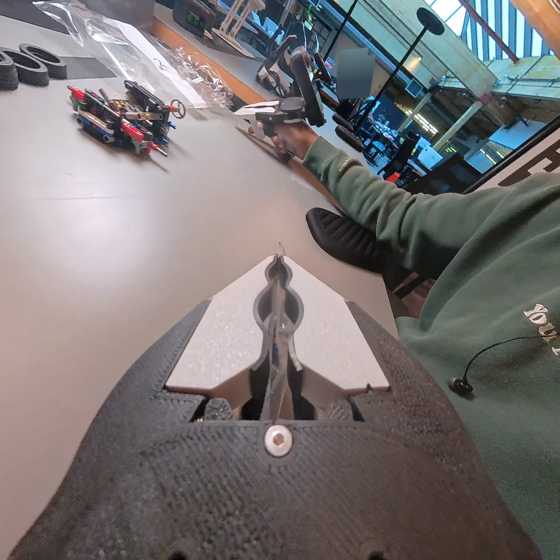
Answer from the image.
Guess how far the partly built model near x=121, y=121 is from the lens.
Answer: Estimated at 27.2 centimeters.
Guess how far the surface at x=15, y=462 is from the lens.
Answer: Estimated at 10.8 centimeters.
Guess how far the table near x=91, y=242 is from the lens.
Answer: Estimated at 19.2 centimeters.
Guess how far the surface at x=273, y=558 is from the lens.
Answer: Estimated at 3.7 centimeters.
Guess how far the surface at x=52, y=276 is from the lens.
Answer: Estimated at 16.2 centimeters.
